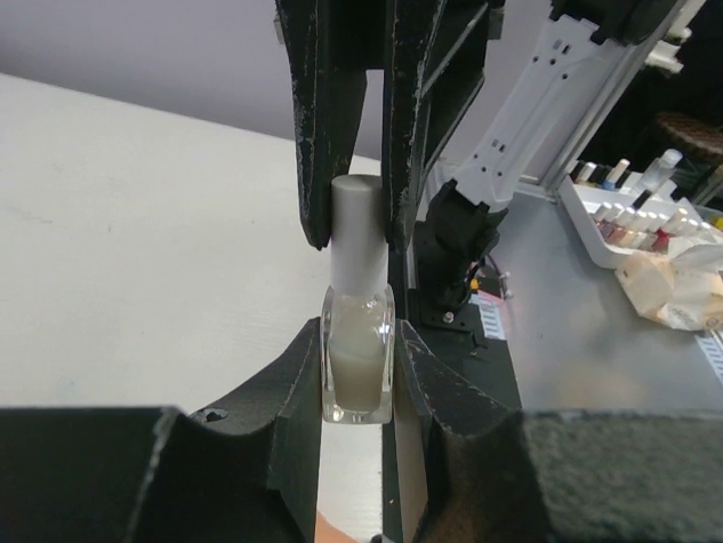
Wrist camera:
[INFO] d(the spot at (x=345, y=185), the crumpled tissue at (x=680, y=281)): 724 mm
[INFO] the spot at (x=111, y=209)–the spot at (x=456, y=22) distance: 553 mm
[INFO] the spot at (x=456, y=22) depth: 132 mm
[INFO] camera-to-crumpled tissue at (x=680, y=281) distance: 655 mm
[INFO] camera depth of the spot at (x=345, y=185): 112 mm
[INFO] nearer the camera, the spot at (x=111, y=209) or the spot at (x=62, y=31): the spot at (x=111, y=209)
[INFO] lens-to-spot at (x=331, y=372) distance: 127 mm
